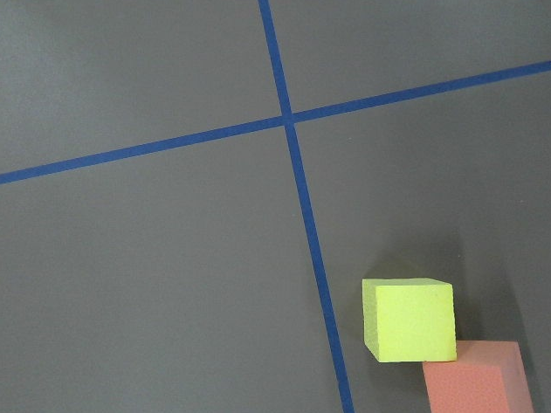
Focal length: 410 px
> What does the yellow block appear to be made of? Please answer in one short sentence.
It appears to be made of foam or a similar matte material, although the photo does not make this certain.
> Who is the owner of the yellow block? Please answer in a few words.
The photo cannot show this.
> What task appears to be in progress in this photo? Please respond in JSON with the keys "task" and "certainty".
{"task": "possibly picking up or arranging coloured blocks on a grey surface", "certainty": "low"}
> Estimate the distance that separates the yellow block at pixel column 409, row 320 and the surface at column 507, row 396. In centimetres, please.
8.4 cm
